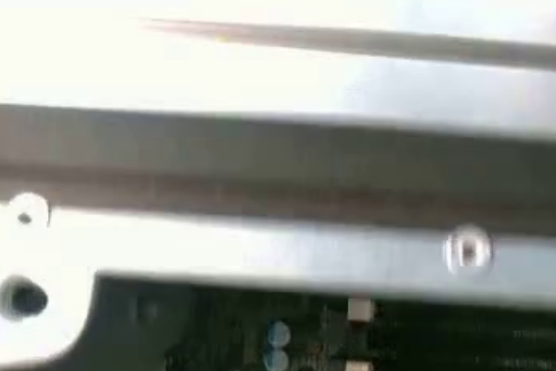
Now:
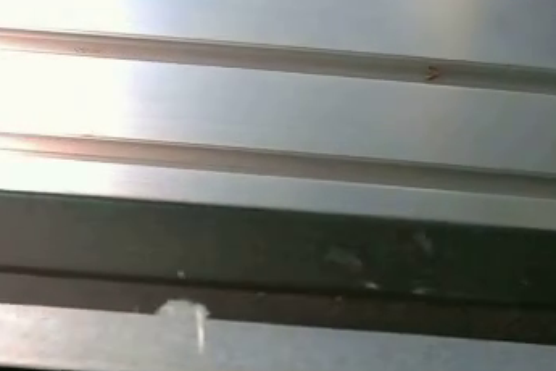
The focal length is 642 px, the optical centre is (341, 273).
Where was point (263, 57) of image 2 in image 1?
[404, 46]
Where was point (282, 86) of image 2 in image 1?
[423, 74]
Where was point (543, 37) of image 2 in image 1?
out of view
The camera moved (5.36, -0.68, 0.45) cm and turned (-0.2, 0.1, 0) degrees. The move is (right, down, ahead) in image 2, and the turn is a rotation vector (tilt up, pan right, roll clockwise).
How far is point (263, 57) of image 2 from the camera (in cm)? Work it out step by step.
Match in image 1: (404, 46)
Lens distortion: small
Without the rotation = (404, 46) rotated by (0.2, -0.1, 0) degrees = (403, 44)
Shift in x = 403 - 263 = 140 px
Pixels from centre = 403 - 341 = 62 px
Depth = (focal length * move right - pixels from centre * move ahead) / shift = (642 * 5.36 - 62 * 0.45) / 140 = (3441.12 - 27.9) / 140 = 3413.22 / 140 = 24.4 cm
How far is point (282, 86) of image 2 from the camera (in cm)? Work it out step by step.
Match in image 1: (423, 74)
Lens distortion: small
Without the rotation = (423, 74) rotated by (0.2, -0.1, 0) degrees = (422, 72)
Shift in x = 422 - 282 = 140 px
Pixels from centre = 422 - 341 = 81 px
Depth = (focal length * move right - pixels from centre * move ahead) / shift = (642 * 5.36 - 81 * 0.45) / 140 = (3441.12 - 36.45) / 140 = 3404.67 / 140 = 24.3 cm
